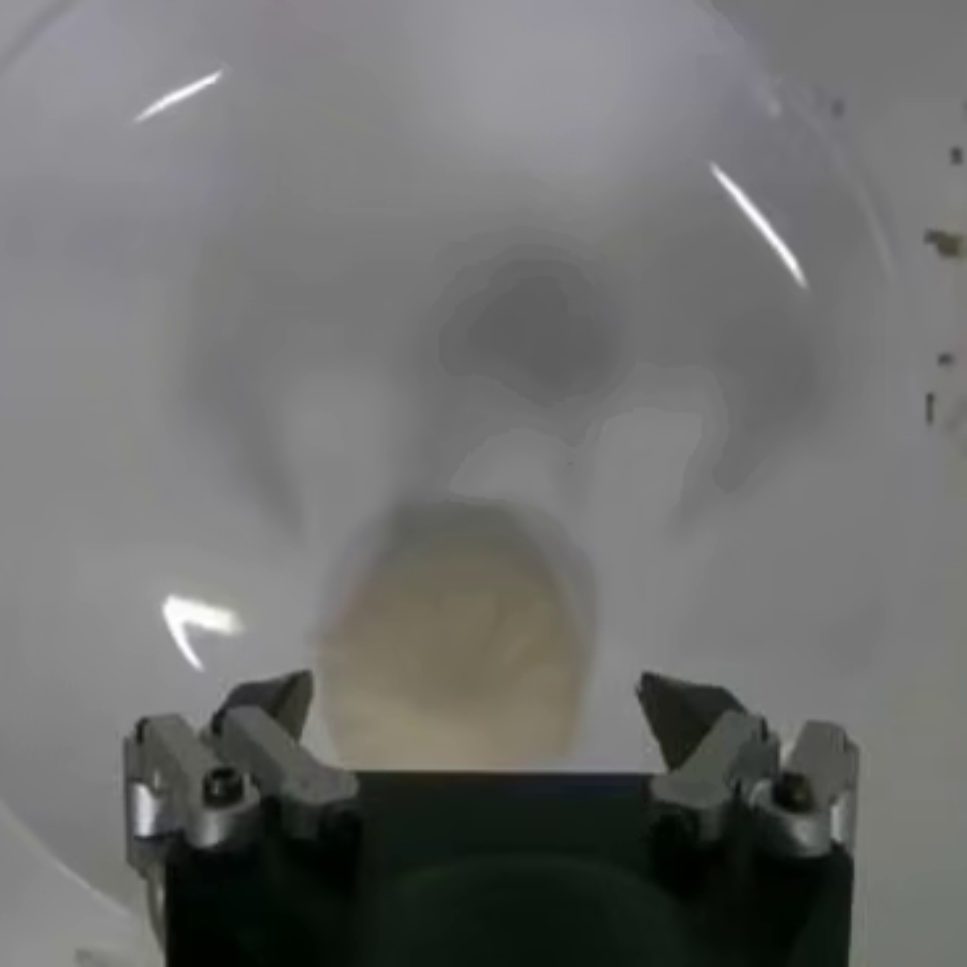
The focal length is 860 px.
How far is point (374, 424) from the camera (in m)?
0.275
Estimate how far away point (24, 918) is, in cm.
27.6
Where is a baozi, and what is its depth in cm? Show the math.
Position in the image: (455, 637)
Edge pixels: (314, 634), (592, 634)
Apparent size = 592 - 314 = 278 px
Real size ~ 9.1 cm
Distance = focal length * real size / apparent size = 860 * 9.1 / 278 = 28.2 cm
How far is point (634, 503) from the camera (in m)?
0.280
